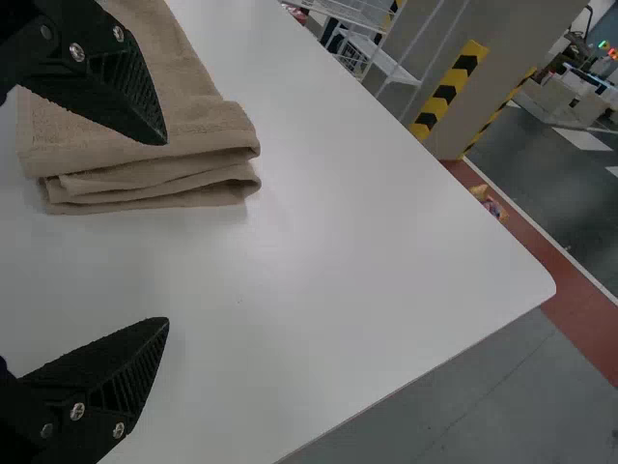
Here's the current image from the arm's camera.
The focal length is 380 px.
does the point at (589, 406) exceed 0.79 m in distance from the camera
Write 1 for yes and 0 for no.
1

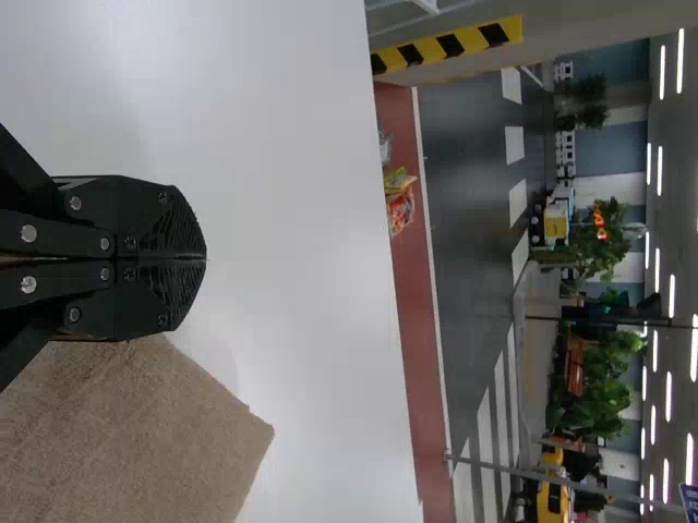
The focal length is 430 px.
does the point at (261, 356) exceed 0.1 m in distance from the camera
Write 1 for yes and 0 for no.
1

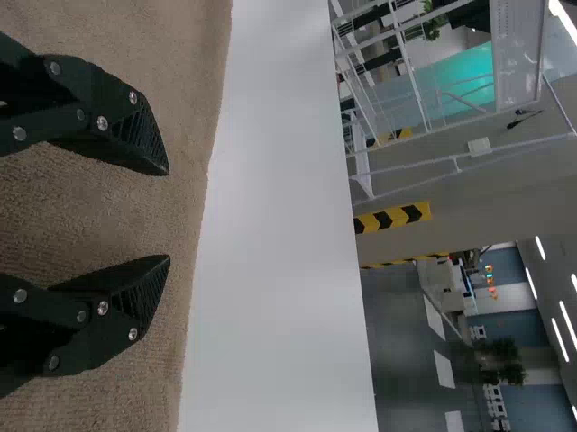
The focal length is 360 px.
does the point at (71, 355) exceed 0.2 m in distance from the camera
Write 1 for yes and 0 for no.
0

